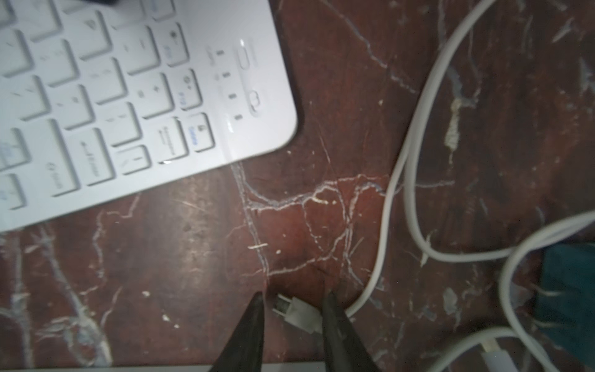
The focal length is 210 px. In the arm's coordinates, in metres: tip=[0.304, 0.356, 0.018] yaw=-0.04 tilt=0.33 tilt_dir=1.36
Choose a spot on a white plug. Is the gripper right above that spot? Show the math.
White plug: pixel (297, 314)
Where the gripper would land: (292, 292)
Error right in the picture ~ 0.002 m
Error up in the picture ~ -0.010 m
Picture right, in the arm's axes = (cos(yaw), sin(yaw)) = (cos(-0.04), sin(-0.04)) = (0.999, -0.040)
Picture up, in the arm's axes = (-sin(yaw), cos(yaw)) = (0.040, 0.999)
Move = error right * picture right + error up * picture up = 0.002 * (0.999, -0.040) + (-0.010) * (0.040, 0.999) = (0.002, -0.010) m
New position = tip + move = (0.304, 0.356) + (0.002, -0.010) = (0.306, 0.346) m
Length of the move = sqrt(0.002**2 + (-0.010)**2) = 0.010 m
Lined up (within 0.02 m)? 0.010 < 0.02, so yes
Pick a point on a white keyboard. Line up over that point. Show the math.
White keyboard: pixel (96, 96)
Where the gripper would land: (292, 292)
Error right in the picture ~ -0.082 m
Error up in the picture ~ 0.084 m
Picture right, in the arm's axes = (cos(yaw), sin(yaw)) = (cos(-0.04), sin(-0.04)) = (0.999, -0.040)
Picture up, in the arm's axes = (-sin(yaw), cos(yaw)) = (0.040, 0.999)
Move = error right * picture right + error up * picture up = -0.082 * (0.999, -0.040) + 0.084 * (0.040, 0.999) = (-0.079, 0.087) m
New position = tip + move = (0.304, 0.356) + (-0.079, 0.087) = (0.225, 0.443) m
Length of the move = sqrt((-0.079)**2 + 0.087**2) = 0.118 m
Lined up to begin with (within 0.02 m)? 0.118 >= 0.02, so no
